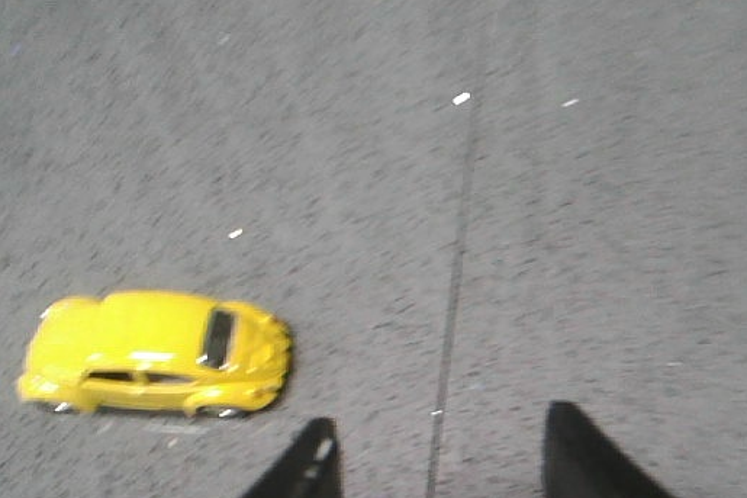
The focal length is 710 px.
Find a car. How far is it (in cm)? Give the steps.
Position in the image: (131, 350)
Endpoints: (29, 348), (289, 357)
Size in the image = √((289 − 29)² + (357 − 348)²) = 260 px
Actual size ≈ 10.2 cm
Distance = focal length × actual size / size in the image = 710 × 10.2 / 260 = 27.9 cm
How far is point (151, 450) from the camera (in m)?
0.29
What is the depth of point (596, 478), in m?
0.09
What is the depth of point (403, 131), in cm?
38.2
